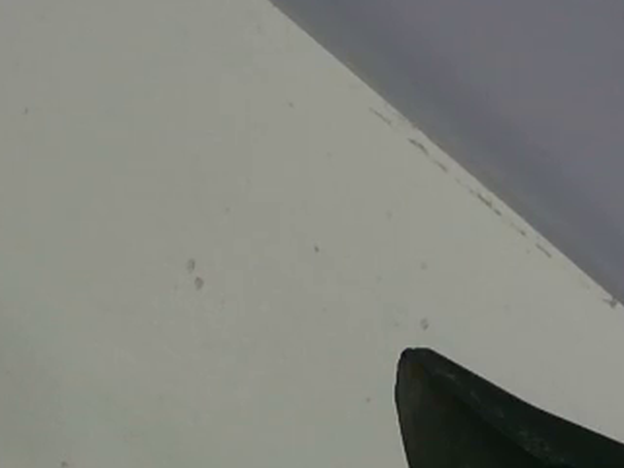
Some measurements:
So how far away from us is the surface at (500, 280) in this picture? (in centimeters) 61.2 cm.
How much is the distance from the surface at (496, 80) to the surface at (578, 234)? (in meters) 0.166 m.
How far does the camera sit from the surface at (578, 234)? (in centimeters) 69.2 cm.
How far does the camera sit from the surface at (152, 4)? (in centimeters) 49.3 cm.
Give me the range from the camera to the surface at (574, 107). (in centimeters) 61.5 cm.
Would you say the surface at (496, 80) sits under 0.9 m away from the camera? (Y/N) Y.
